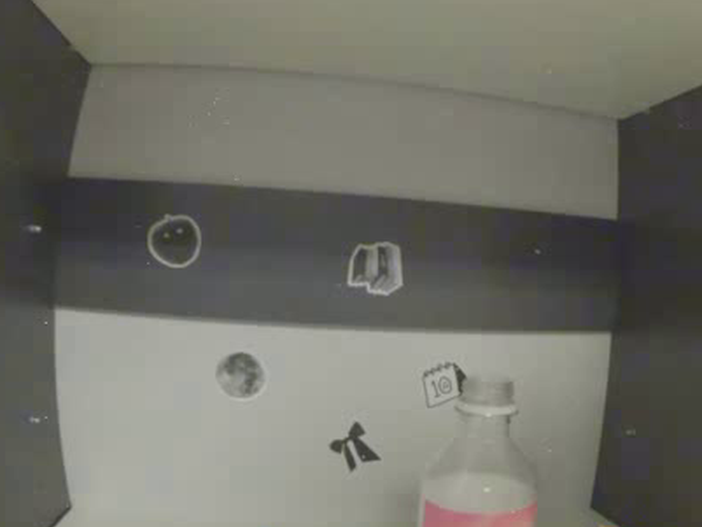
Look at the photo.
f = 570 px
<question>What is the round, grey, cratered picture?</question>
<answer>a moon sticker</answer>
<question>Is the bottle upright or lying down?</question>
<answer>upright</answer>
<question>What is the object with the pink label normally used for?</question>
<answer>It is used for holding drinks or other liquids.</answer>
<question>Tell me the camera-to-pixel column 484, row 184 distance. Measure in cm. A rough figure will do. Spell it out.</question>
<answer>forty-seven centimetres</answer>
